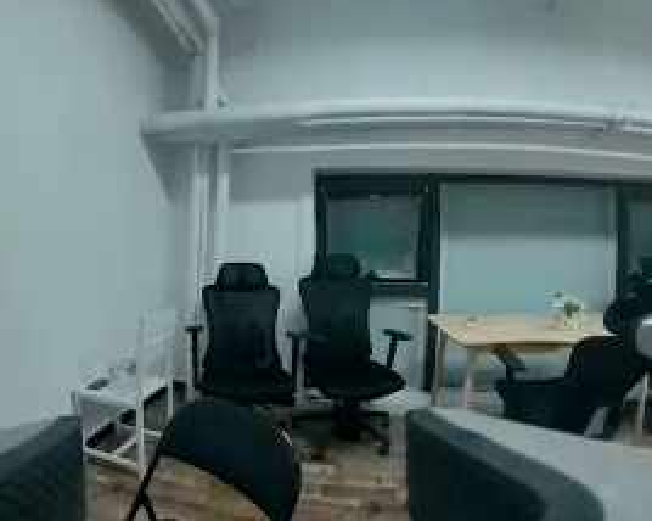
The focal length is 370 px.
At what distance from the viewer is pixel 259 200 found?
2.83 meters

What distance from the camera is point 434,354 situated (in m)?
3.04

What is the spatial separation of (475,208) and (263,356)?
6.953 feet

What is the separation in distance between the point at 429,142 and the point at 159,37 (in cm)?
230.0

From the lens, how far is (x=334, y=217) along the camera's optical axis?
3270mm

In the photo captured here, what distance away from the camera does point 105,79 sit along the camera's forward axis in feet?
5.88

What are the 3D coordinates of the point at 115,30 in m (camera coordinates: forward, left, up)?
(1.816, 1.274, 1.472)

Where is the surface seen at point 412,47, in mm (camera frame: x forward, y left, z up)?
(2701, -739, 1683)

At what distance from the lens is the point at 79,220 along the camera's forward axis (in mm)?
1654

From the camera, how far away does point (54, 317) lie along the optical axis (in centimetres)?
147.9

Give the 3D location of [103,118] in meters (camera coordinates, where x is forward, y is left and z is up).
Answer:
(1.806, 1.286, 0.851)

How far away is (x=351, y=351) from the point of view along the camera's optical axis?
2.54m

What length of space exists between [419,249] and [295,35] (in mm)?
2097

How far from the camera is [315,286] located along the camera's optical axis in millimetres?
2584

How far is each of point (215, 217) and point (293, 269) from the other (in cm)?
71.8

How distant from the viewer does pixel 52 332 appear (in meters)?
1.46

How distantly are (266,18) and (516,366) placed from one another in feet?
9.99

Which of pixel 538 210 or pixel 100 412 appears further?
pixel 538 210

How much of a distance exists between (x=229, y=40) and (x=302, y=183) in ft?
4.46

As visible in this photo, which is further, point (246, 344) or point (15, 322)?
point (246, 344)

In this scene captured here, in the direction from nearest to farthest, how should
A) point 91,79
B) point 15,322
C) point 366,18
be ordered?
point 15,322 → point 91,79 → point 366,18

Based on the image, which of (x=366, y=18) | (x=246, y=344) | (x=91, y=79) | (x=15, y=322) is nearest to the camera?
(x=15, y=322)
